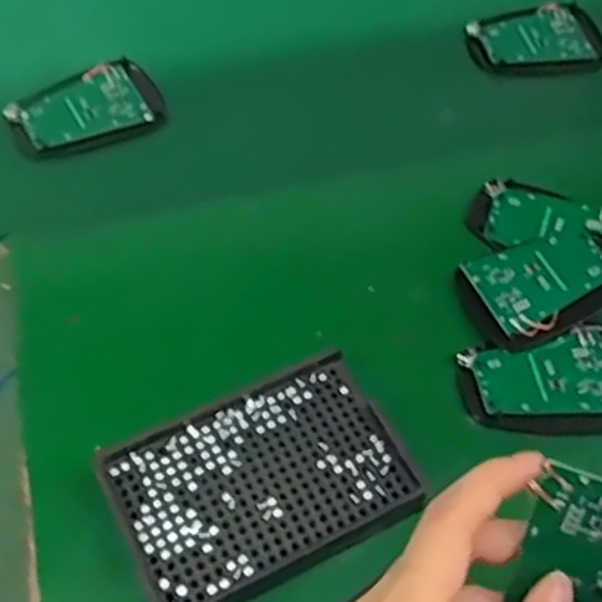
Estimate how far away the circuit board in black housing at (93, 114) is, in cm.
56.1
